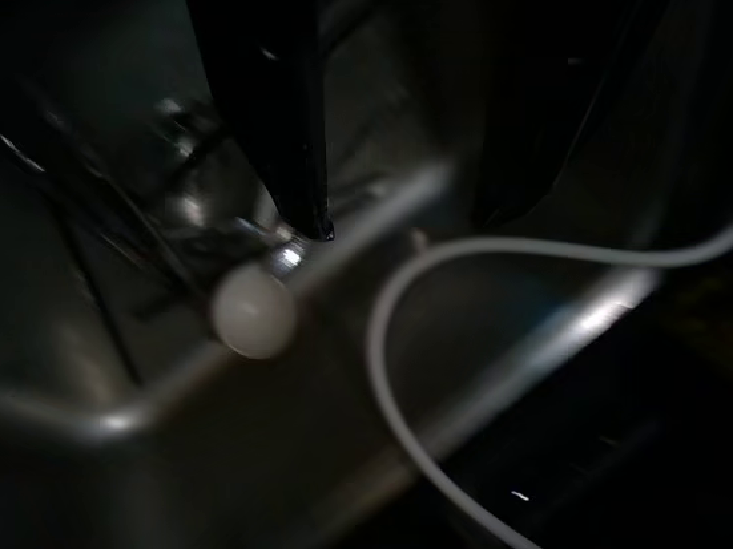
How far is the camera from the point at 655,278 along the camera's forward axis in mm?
422

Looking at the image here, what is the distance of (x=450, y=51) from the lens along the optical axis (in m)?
0.42

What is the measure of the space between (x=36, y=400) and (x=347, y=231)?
0.984 feet

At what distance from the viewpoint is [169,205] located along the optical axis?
389mm

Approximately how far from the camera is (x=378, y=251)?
50.0 cm

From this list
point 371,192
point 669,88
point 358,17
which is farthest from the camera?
point 371,192

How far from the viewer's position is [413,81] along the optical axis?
447 mm

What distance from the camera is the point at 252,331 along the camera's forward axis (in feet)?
1.52

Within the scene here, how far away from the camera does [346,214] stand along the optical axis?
50.1 cm

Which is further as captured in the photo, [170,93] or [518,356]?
[518,356]

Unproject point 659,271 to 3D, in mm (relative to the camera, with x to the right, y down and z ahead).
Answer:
(230, -2, 416)

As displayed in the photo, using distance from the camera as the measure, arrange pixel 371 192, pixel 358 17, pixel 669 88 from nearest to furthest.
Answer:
pixel 669 88, pixel 358 17, pixel 371 192

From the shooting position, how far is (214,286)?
0.47 meters

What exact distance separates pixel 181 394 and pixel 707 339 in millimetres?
461

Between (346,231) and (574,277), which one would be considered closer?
(574,277)

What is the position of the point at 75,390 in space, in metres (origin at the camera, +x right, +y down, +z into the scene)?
(-0.246, 0.098, 0.435)

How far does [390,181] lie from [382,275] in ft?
0.30

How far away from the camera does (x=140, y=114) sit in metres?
0.33

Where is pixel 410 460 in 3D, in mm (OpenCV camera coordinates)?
(35, 148, 412)

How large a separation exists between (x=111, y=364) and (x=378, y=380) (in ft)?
0.77

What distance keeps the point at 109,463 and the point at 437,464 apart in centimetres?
27.9

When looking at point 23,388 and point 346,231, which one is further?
point 346,231

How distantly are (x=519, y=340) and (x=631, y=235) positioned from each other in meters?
0.12
